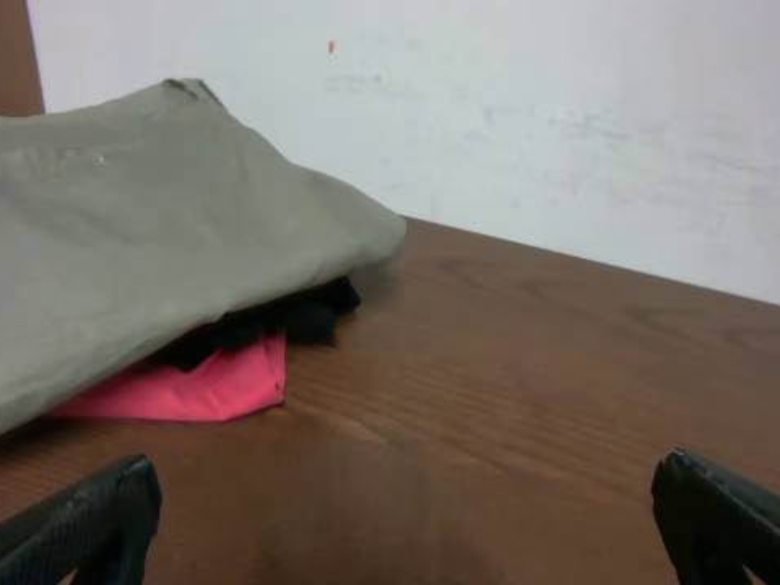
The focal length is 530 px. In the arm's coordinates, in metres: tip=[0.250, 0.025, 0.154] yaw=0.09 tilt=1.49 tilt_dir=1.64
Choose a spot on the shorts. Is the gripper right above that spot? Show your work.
Shorts: pixel (96, 244)
Where the gripper would land: below the picture
Error right in the picture ≈ -0.156 m
Error up in the picture ≈ 0.195 m
Picture right, in the arm's axes = (cos(yaw), sin(yaw)) = (cos(0.09), sin(0.09)) = (0.996, 0.090)
Picture up, in the arm's axes = (-sin(yaw), cos(yaw)) = (-0.090, 0.996)
Move = error right · picture right + error up · picture up = -0.156 · (0.996, 0.090) + 0.195 · (-0.090, 0.996) = (-0.173, 0.180) m
New position = tip + move = (0.250, 0.025) + (-0.173, 0.180) = (0.077, 0.205) m
Distance to move = √((-0.173)² + 0.180²) = 0.250 m
Lined up (within 0.02 m)? 0.250 ≥ 0.02, so no
